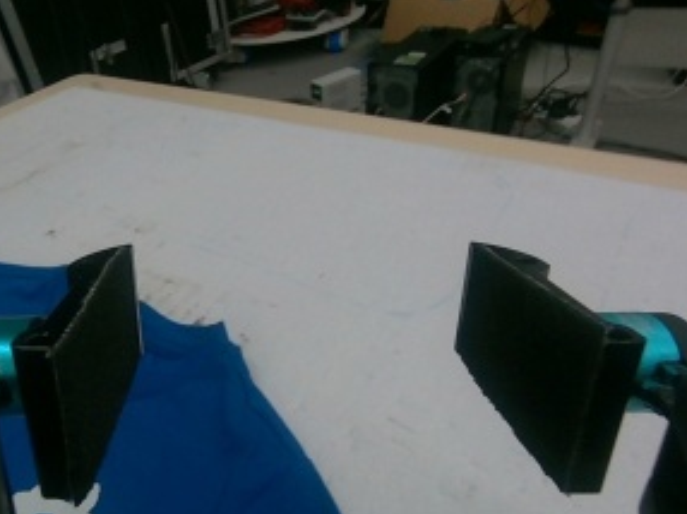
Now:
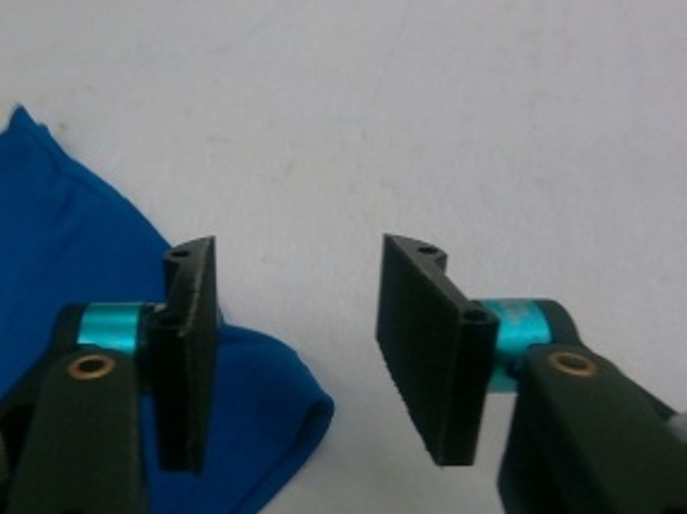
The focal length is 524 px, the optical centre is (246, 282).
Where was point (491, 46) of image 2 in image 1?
hidden
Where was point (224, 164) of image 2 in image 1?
[406, 456]
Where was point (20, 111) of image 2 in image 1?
[220, 325]
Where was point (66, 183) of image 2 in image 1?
[255, 421]
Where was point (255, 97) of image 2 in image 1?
[437, 388]
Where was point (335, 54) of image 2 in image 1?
hidden
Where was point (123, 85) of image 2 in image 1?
[306, 315]
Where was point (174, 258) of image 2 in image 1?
on the gripper
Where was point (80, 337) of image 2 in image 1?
on the gripper
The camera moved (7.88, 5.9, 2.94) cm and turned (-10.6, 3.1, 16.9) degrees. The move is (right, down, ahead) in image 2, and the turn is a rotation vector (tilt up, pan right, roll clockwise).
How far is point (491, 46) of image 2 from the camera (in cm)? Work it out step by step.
Match in image 1: hidden, so can't triangulate
Estimated depth ≈ 20.1 cm
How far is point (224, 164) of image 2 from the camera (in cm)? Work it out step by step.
Match in image 1: (406, 456)
Lens distortion: small
Without the rotation = (406, 456) rotated by (10.6, -3.1, -16.9) degrees = (398, 306)
Parallax in x = 398 - 224 = 174 px
Pixels from centre = 398 - 246 = 152 px
Depth = (focal length * move right - pixels from centre * move ahead) / parallax = (524 * 7.88 - 152 * 2.94) / 174 = (4129.12 - 446.88) / 174 = 3682.24 / 174 = 21.2 cm
